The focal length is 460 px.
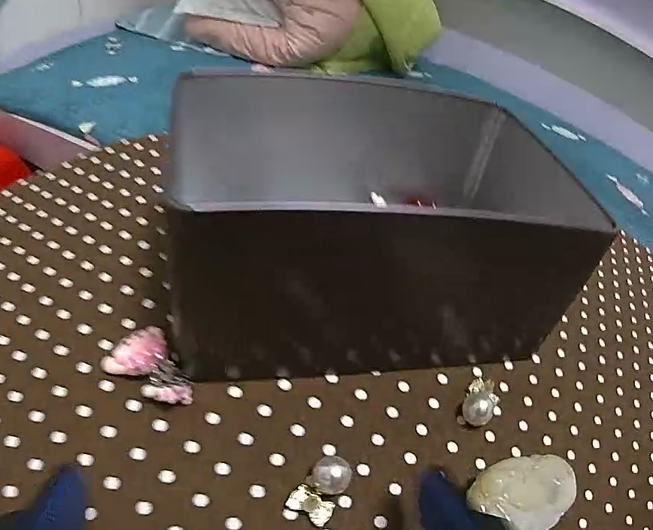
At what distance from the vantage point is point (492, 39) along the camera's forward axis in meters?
1.38

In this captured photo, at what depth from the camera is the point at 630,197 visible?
105.3 centimetres

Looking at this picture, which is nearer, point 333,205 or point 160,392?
point 333,205

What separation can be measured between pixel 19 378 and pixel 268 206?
10.5cm

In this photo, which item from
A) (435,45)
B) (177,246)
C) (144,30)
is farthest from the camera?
(435,45)

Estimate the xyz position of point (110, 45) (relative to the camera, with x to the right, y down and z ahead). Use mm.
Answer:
(-624, -713, 1204)

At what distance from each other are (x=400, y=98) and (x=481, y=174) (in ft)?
0.18

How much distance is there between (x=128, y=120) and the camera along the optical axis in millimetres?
854

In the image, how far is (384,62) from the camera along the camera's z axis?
1.27m

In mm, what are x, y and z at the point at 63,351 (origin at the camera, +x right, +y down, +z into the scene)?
(-91, 28, 140)

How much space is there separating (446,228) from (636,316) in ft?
0.59

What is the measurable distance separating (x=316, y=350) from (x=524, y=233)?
0.07 metres

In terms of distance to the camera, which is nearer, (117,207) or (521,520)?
(521,520)

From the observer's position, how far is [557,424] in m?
0.15

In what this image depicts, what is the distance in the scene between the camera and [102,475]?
4.34 inches

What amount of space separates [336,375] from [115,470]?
0.08m

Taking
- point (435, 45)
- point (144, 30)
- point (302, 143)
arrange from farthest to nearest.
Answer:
point (435, 45)
point (144, 30)
point (302, 143)

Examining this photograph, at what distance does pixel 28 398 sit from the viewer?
0.400 ft

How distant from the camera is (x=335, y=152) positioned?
20.0 centimetres

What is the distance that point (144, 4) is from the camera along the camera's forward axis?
1368mm

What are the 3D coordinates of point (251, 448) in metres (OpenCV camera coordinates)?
(-0.021, 0.054, 0.127)

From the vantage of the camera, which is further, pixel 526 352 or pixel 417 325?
pixel 526 352

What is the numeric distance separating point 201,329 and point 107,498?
5.6 cm
